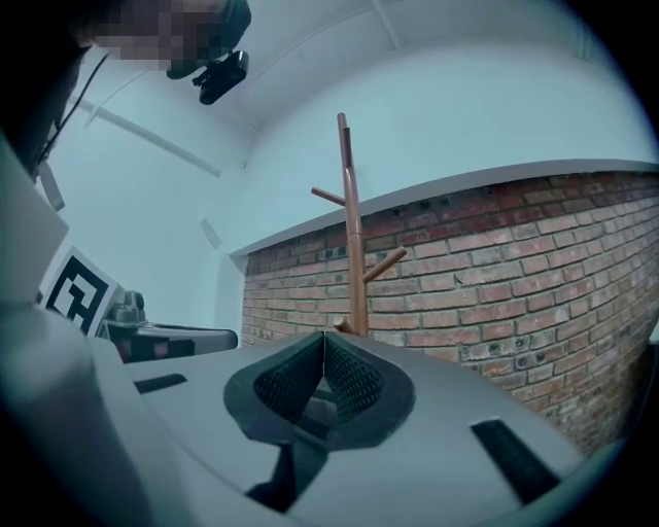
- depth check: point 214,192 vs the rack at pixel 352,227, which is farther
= point 214,192
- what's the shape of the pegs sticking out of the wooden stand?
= short, rounded rods
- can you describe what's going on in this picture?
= it's a fisheye view from a gripper in a room with pale upper walls and a brick section lower down. a wooden stand with pegs rises in front of the bricks, and a black and white marker is off to the left. someone is partly visible at the top left, with their face blurred out.
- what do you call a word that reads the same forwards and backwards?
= a palindrome
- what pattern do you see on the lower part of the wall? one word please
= brick
